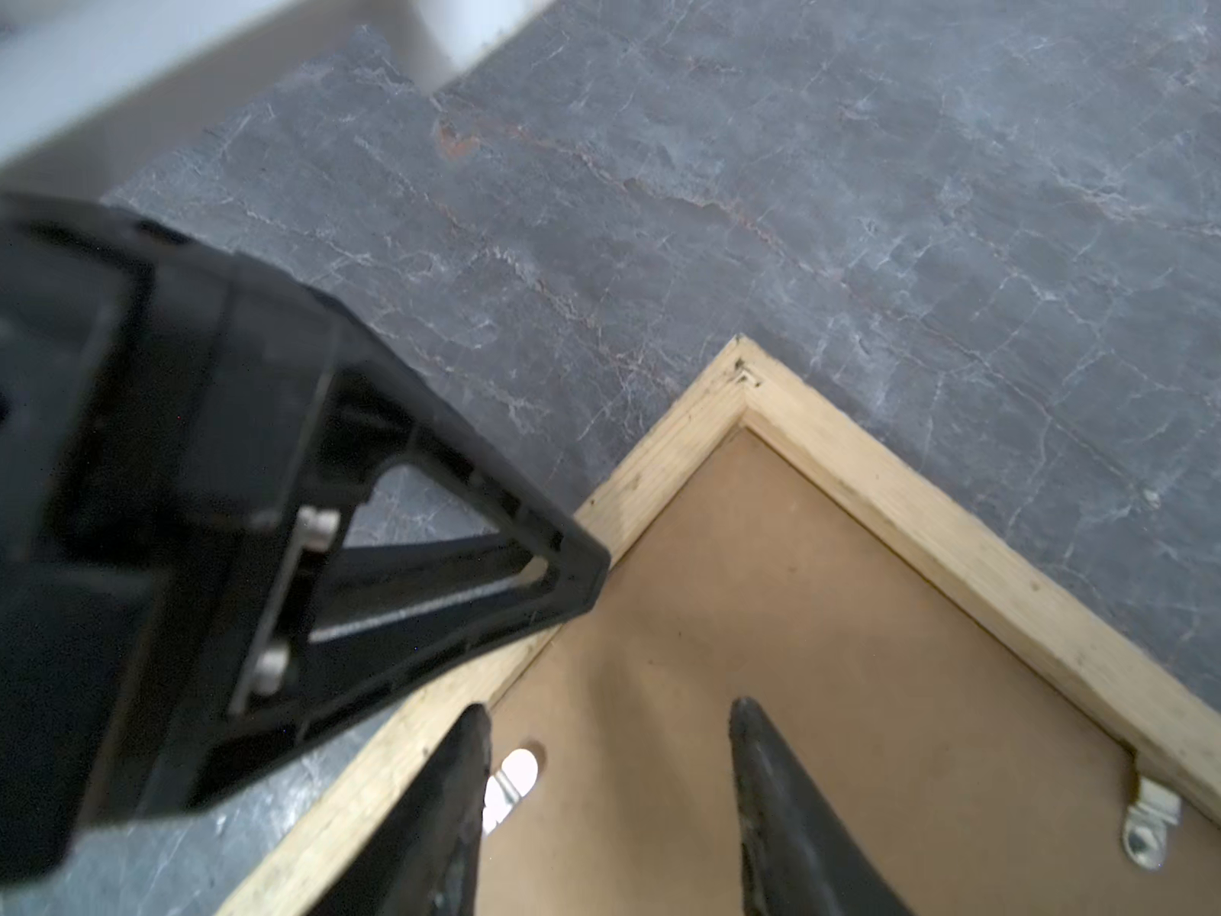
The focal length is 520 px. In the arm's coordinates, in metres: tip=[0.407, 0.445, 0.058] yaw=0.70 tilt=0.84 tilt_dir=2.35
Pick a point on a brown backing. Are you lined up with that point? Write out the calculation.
Brown backing: at (756, 599)
Going straight down, the gripper lands at: (615, 714)
Error right in the picture ≈ 0.036 m
Error up in the picture ≈ 0.024 m
Picture right, in the arm's axes = (cos(yaw), sin(yaw)) = (cos(0.70), sin(0.70)) = (0.765, 0.644)
Picture up, in the arm's axes = (-sin(yaw), cos(yaw)) = (-0.644, 0.765)
Move = error right × picture right + error up × picture up = 0.036 × (0.765, 0.644) + 0.024 × (-0.644, 0.765) = (0.012, 0.042) m
Target = tip + move = (0.407, 0.445) + (0.012, 0.042) = (0.419, 0.487) m
Length of the move = √(0.012² + 0.042²) = 0.044 m
Lined up (within 0.02 m)? 0.044 ≥ 0.02, so no
